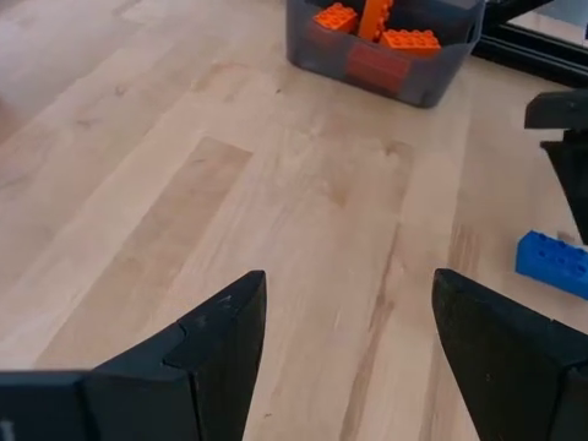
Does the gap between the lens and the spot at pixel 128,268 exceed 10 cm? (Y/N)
Y
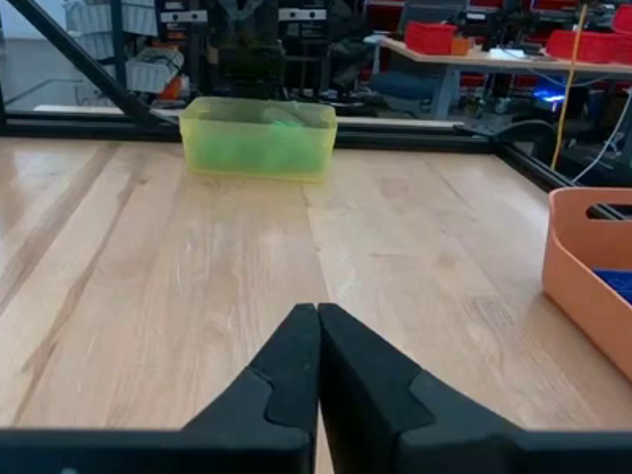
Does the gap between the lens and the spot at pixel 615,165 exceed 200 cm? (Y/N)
Y
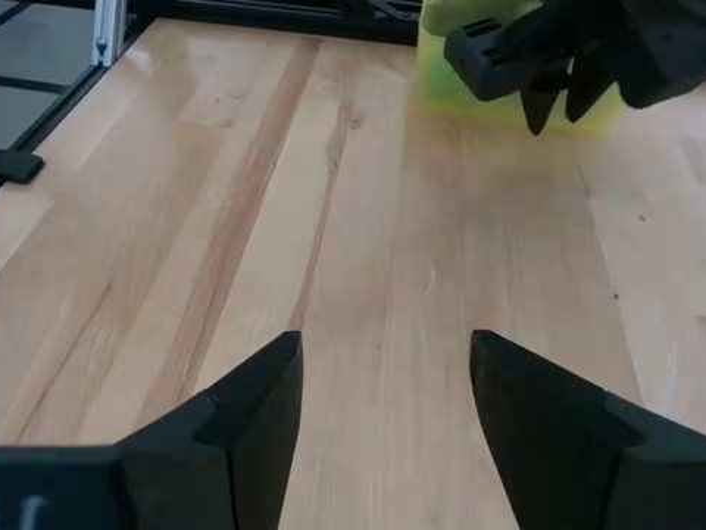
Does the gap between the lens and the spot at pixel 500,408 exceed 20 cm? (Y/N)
N
